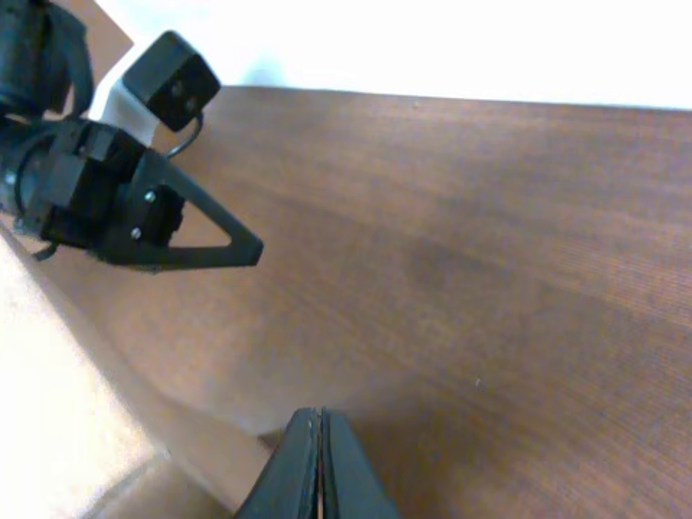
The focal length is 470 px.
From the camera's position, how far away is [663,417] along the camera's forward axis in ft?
0.757

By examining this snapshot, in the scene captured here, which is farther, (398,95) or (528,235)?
(398,95)

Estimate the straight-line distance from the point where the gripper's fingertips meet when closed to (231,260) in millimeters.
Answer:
169

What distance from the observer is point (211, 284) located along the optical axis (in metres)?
0.467

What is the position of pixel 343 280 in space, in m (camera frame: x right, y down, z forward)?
(-0.002, 0.017, 0.381)

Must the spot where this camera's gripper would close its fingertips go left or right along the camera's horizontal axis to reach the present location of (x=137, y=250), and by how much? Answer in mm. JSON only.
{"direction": "left", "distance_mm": 106}

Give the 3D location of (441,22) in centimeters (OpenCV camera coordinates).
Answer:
(7.8, -19.4, 38.4)

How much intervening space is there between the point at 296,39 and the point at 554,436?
467 mm

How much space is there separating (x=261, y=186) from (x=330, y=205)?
11.5 centimetres

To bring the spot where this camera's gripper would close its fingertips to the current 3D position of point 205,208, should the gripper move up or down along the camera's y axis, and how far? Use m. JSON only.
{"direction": "up", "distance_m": 0.062}

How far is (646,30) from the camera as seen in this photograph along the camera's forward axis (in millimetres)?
297

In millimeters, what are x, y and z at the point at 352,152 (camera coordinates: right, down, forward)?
(6, -107, 469)

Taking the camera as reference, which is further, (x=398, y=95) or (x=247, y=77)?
(x=247, y=77)

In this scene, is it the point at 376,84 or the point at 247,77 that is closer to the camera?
the point at 376,84

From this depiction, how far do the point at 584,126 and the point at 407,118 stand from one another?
0.162 metres

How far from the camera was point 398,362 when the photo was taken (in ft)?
1.041

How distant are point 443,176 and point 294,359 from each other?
19.0 cm

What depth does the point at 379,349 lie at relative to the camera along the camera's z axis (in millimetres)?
330

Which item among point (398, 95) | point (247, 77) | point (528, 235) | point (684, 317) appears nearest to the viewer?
point (684, 317)

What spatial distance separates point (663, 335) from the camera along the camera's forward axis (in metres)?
0.250

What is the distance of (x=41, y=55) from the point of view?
0.258m

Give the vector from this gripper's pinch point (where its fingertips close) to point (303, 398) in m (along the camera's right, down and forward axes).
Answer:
(-0.026, 0.066, 0.244)

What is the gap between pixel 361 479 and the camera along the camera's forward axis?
0.064 meters

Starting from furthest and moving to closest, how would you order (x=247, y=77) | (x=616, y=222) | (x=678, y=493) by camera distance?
(x=247, y=77) > (x=616, y=222) > (x=678, y=493)

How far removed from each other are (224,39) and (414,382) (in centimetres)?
53.3

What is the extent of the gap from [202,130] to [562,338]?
0.578 m

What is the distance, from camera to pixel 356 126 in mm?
487
